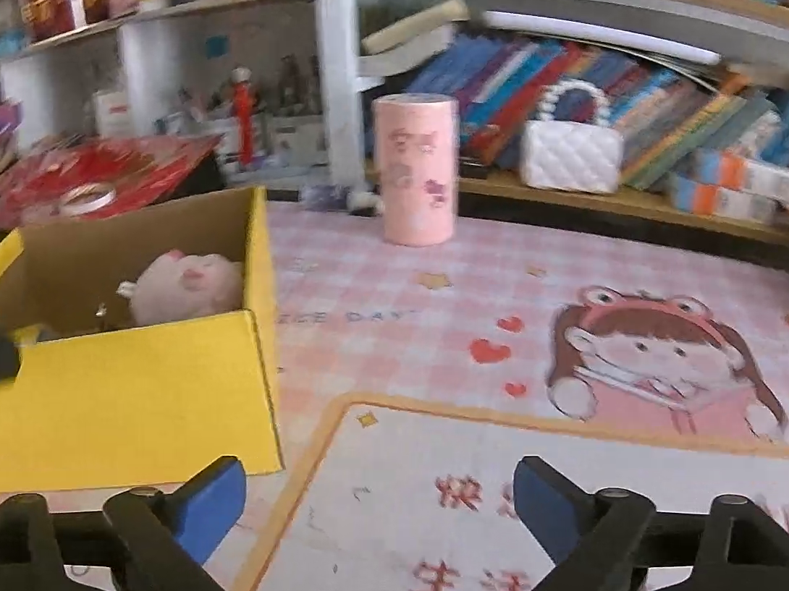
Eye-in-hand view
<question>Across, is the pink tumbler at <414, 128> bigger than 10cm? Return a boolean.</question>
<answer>False</answer>
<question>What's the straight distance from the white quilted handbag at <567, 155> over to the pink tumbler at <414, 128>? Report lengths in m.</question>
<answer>0.214m</answer>
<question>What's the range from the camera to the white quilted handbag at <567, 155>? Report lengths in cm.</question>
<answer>61.5cm</answer>
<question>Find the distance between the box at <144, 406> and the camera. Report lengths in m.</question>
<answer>0.285m</answer>
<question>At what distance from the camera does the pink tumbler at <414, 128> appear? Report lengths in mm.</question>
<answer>532mm</answer>
